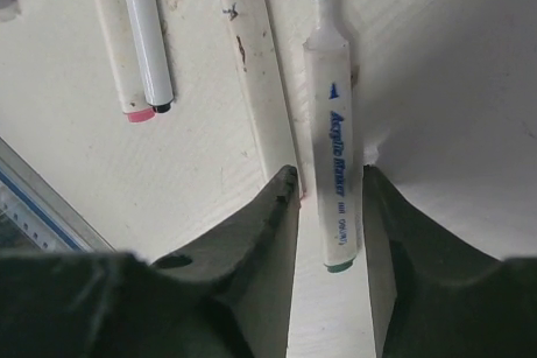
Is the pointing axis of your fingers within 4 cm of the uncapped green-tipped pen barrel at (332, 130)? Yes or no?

Yes.

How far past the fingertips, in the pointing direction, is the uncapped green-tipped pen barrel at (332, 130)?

5 mm.

